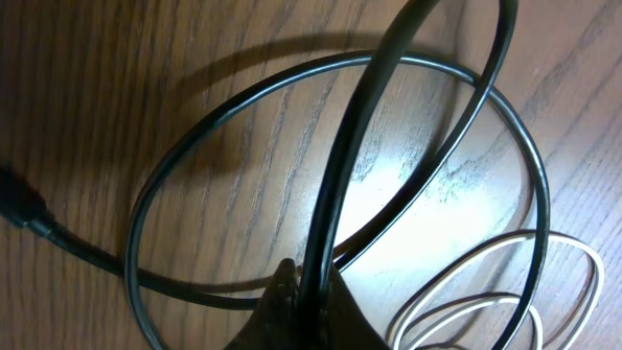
### What's the camera depth reading for the surface at <91, 13>? Reply in plain English.
Looks like 3.7 inches.

### what is distance of the surface at <314, 112> to the camera
Reply in plain English.
Maybe 4.7 inches.

### Tell me how far into the scene the surface at <492, 137> sits, measured from the camera. Reply in plain English.
About 5.4 inches from the camera.

### how far away is the surface at <58, 222> from the camera in this shot
Reply in plain English.
It's roughly 4.5 inches from the lens.

### does the surface at <598, 0> exceed 12 inches in distance from the camera
Return a boolean.
false

